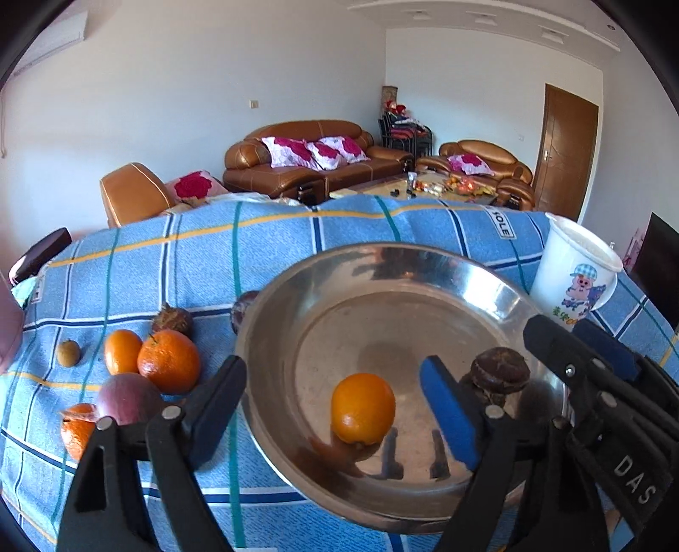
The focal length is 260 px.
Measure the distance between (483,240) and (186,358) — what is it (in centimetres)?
30.9

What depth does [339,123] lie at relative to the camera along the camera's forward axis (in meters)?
2.788

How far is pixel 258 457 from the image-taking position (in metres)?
0.122

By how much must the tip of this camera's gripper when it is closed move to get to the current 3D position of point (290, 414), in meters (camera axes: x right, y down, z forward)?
(-0.024, 0.039, 0.012)

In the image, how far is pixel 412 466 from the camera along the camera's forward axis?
12.0 cm

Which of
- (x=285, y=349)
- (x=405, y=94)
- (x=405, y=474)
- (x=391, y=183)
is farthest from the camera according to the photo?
(x=405, y=94)

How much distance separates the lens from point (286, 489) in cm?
11.0

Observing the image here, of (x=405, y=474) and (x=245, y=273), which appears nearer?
(x=405, y=474)

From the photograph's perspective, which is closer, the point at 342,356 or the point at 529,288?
the point at 342,356

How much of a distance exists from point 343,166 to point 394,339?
2.504 metres

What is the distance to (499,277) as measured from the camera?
0.670 ft

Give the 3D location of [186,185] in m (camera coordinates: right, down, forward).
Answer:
(-1.023, -0.739, 1.520)

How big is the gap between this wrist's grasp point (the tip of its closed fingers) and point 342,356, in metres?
0.059

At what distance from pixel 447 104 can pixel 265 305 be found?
4.320 metres

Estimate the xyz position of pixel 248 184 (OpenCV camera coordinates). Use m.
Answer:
(-0.696, -0.884, 1.974)

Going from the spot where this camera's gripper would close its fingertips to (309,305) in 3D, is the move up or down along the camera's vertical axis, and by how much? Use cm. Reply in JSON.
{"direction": "up", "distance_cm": 2.2}

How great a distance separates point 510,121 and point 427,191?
107.25 inches

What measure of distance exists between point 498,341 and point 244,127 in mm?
2804

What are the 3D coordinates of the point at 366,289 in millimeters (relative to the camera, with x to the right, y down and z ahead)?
(32, -1, 236)

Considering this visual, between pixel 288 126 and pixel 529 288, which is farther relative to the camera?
pixel 288 126

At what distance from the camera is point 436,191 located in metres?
1.588

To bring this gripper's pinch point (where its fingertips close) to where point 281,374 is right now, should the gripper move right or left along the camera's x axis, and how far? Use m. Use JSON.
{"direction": "left", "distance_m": 0.033}

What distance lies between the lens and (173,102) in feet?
4.908

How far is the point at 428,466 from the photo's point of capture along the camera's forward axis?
119 millimetres

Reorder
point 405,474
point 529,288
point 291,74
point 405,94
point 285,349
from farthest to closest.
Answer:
point 405,94 > point 291,74 > point 529,288 > point 285,349 > point 405,474

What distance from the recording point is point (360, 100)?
10.111 ft

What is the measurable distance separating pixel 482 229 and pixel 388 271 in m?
0.136
